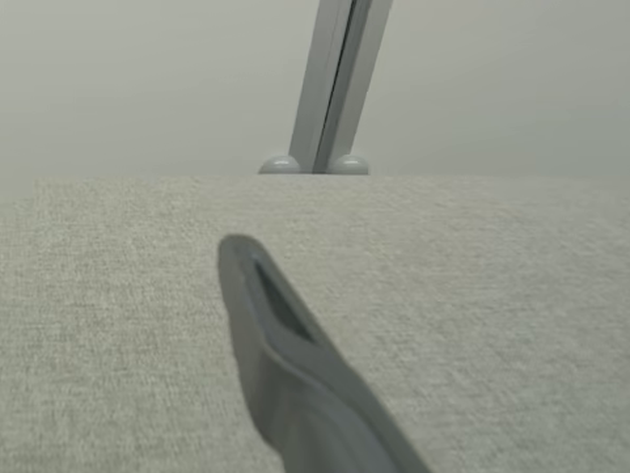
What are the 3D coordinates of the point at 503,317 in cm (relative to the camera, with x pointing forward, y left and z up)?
(23.2, -5.7, -2.5)

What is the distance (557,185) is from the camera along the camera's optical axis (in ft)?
1.17

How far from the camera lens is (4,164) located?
0.55m

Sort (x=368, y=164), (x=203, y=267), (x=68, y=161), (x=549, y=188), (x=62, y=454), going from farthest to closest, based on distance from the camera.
(x=368, y=164) > (x=68, y=161) > (x=549, y=188) > (x=203, y=267) > (x=62, y=454)

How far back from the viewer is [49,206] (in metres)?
0.25

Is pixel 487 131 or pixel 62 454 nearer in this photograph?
pixel 62 454

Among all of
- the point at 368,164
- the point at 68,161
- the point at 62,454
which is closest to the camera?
the point at 62,454

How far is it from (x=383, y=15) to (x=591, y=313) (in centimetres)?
42.6

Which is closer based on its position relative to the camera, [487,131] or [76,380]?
[76,380]

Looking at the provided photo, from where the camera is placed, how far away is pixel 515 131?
72.1cm

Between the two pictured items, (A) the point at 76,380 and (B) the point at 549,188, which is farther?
(B) the point at 549,188

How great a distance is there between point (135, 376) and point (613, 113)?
682mm

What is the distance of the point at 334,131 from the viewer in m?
0.66

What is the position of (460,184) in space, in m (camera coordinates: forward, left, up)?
(0.338, -0.066, 0.026)

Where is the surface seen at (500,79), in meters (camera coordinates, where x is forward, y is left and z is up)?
(0.682, -0.170, 0.151)

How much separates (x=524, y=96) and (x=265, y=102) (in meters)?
0.26

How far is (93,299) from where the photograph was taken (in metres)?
0.20

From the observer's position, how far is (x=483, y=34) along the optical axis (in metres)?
0.65

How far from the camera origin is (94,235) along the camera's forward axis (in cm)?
23.6

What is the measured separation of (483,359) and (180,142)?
17.41 inches

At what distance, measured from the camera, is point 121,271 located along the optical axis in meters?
0.22

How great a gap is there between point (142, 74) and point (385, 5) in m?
0.22

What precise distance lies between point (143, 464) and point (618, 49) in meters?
0.68
